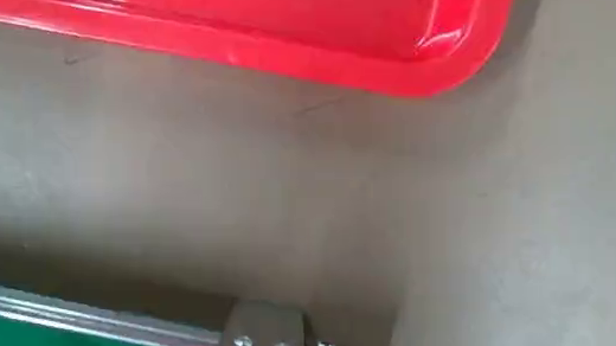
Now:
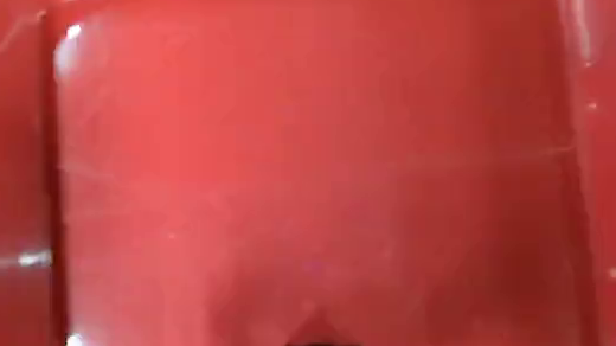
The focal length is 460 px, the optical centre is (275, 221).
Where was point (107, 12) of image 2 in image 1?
out of view
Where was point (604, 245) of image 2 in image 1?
out of view
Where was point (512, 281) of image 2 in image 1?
out of view
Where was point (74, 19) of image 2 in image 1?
out of view
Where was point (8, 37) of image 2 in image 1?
out of view
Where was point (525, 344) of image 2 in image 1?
out of view
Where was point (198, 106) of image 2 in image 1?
out of view
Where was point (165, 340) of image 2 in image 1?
out of view
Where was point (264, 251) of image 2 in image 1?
out of view
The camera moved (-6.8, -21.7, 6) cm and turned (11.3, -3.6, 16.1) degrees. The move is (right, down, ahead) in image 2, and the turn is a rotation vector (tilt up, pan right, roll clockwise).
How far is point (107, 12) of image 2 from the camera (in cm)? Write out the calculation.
Same point in image 1: out of view, so can't triangulate
Depth ~ 19.6 cm
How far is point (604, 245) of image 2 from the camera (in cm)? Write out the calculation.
Same point in image 1: out of view, so can't triangulate
Depth ~ 16.6 cm
